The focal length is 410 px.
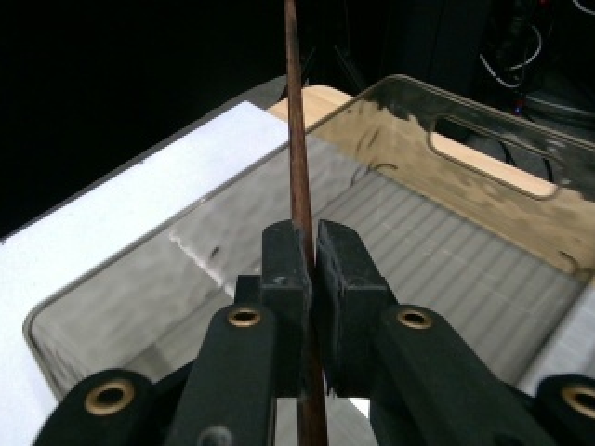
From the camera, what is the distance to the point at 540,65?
52.86 inches

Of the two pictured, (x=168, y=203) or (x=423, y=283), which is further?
(x=168, y=203)

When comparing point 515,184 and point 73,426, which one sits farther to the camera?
point 515,184

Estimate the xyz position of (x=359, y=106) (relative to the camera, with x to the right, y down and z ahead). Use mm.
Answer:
(40, -76, 269)

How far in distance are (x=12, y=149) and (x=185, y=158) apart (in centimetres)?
22.8

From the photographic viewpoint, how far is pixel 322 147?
0.861 feet

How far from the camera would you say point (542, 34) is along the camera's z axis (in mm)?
1298

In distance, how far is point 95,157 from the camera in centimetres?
50.2

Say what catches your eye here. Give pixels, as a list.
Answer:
- chopstick (300,140)

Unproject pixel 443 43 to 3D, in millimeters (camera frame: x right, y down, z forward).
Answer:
(397, -492, 1137)

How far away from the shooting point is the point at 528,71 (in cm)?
133.3

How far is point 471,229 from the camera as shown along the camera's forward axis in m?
0.28

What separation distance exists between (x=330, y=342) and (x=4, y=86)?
47.7 centimetres

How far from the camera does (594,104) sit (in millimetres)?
1317

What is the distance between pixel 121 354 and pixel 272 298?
0.18 meters

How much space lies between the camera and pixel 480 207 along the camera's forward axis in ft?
0.93

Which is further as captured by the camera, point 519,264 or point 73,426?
point 519,264

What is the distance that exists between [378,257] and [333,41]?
3.662 feet
